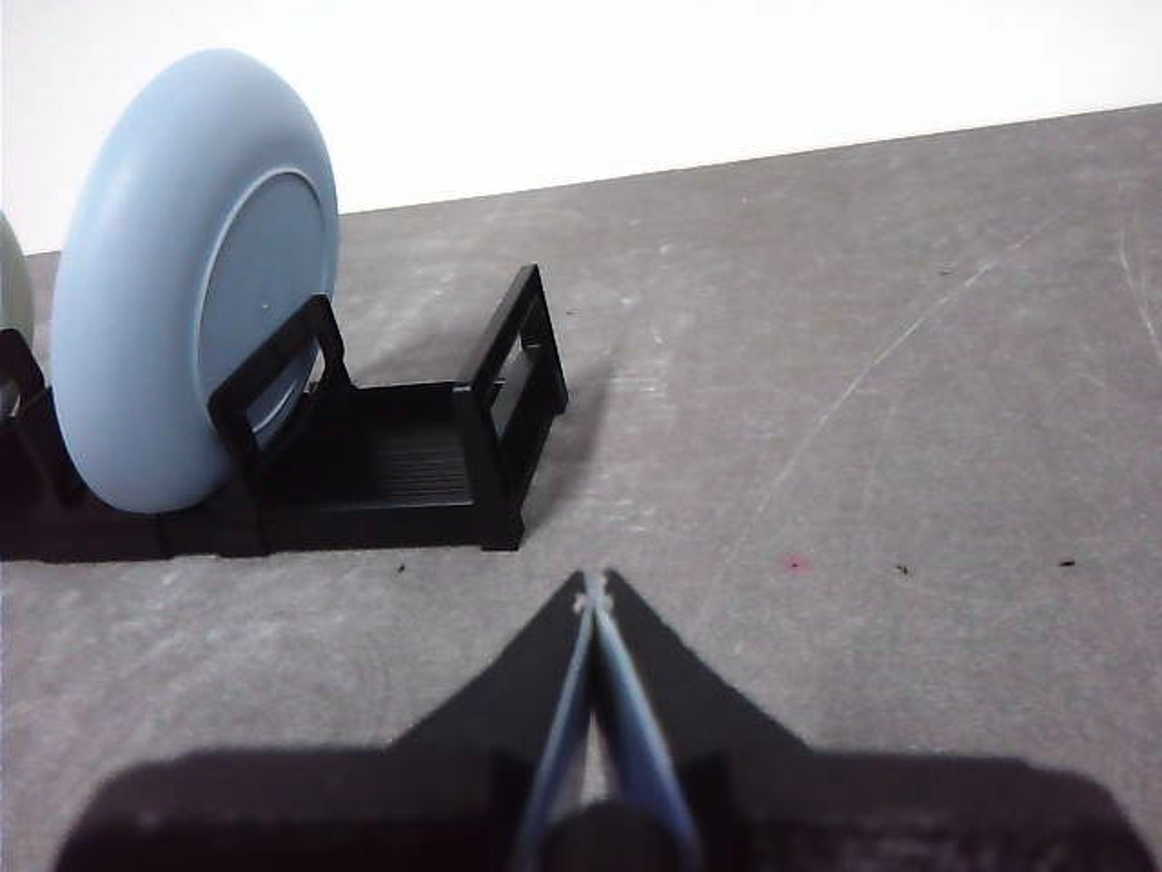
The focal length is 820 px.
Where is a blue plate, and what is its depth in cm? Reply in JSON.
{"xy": [204, 235], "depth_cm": 29.5}
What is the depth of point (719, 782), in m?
0.060
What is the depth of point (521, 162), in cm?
77.5
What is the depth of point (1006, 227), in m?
0.515
